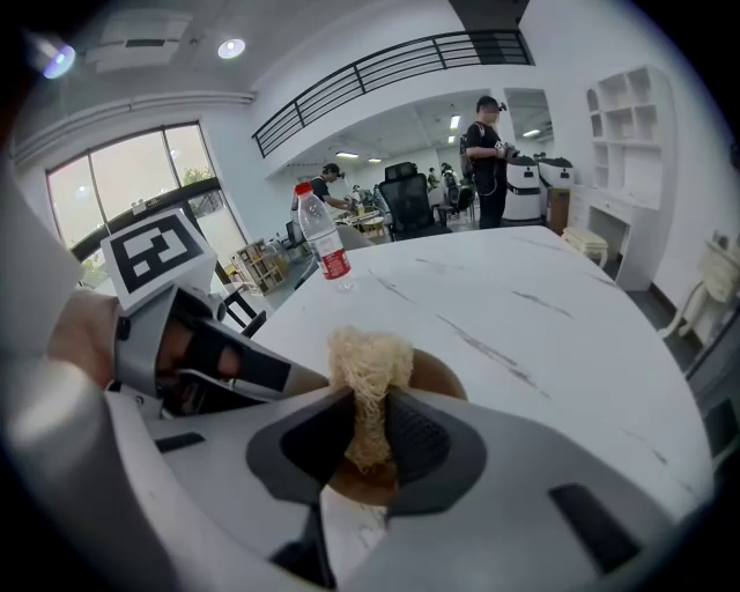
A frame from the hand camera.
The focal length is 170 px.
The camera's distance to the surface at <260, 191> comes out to 3.52 m.
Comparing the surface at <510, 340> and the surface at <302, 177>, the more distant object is the surface at <302, 177>.
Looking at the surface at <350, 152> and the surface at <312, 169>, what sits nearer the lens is the surface at <350, 152>.
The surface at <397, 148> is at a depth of 4.81 m.
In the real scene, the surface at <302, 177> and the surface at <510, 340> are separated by 6.31 m, point to point.
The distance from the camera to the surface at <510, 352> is 0.16 m.
